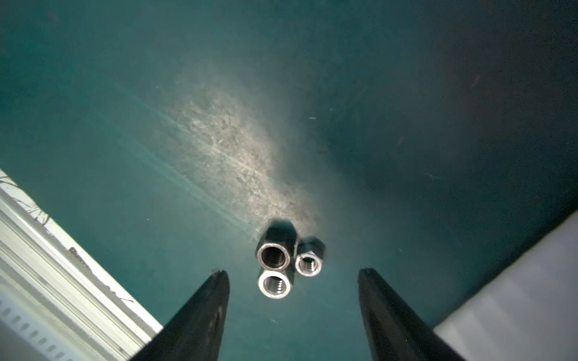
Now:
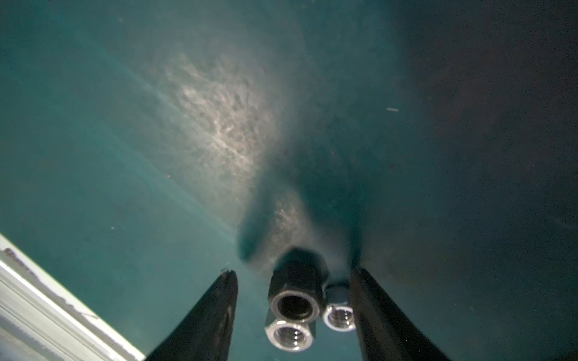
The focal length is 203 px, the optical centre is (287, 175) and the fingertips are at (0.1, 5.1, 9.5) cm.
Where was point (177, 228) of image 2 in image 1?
[191, 213]
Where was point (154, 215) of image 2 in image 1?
[176, 205]
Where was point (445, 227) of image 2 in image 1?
[364, 188]
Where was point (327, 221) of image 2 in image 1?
[289, 195]
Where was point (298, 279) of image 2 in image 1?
[274, 237]
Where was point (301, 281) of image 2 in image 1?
[276, 238]
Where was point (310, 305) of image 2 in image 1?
[283, 253]
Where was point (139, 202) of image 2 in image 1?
[166, 197]
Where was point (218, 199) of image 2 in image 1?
[217, 188]
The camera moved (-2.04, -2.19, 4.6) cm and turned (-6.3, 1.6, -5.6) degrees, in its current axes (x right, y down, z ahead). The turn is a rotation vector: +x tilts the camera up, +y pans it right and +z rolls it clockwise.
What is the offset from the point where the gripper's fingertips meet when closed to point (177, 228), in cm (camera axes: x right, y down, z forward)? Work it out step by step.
In image 1: (191, 213)
Lens distortion: small
With the camera's turn undone = (191, 213) rotated by (6.3, -1.6, 5.6) degrees = (183, 181)
Shift in y = 181 - 228 = -47 px
Pixels from centre = 181 - 175 = 6 px
Depth = (focal length × move down - pixels from centre × move ahead) / shift = (203 × (-2.19) - 6 × 4.6) / (-47) = (-444.57 - 27.6) / (-47) = -472.17 / (-47) = 10.0 cm
Right of the camera = (x - centre x) × depth / focal length = (177 - 287) × 10.0 / 203 = -5.4 cm
Down from the camera = (y - centre y) × depth / focal length = (228 - 175) × 10.0 / 203 = 2.6 cm
Offset = (right, down, depth) - fingertips = (-5.4, 2.6, 10.0) - (0.1, 5.1, 9.5) = (-5.5, -2.5, 0.5) cm
Between the fingers? no
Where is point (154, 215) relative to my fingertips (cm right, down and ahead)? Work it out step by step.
In image 1: (176, 205)
Lens distortion: small
With the camera's turn undone = (176, 205) rotated by (6.3, -1.6, 5.6) degrees = (168, 171)
Shift in y = 171 - 215 = -44 px
Pixels from centre = 171 - 175 = -4 px
Depth = (focal length × move down - pixels from centre × move ahead) / shift = (203 × (-2.19) - (-4) × 4.6) / (-44) = (-444.57 - (-18.4)) / (-44) = -426.17 / (-44) = 9.7 cm
Right of the camera = (x - centre x) × depth / focal length = (154 - 287) × 9.7 / 203 = -6.4 cm
Down from the camera = (y - centre y) × depth / focal length = (215 - 175) × 9.7 / 203 = 1.9 cm
Offset = (right, down, depth) - fingertips = (-6.4, 1.9, 9.7) - (0.1, 5.1, 9.5) = (-6.5, -3.2, 0.2) cm
Between the fingers? no
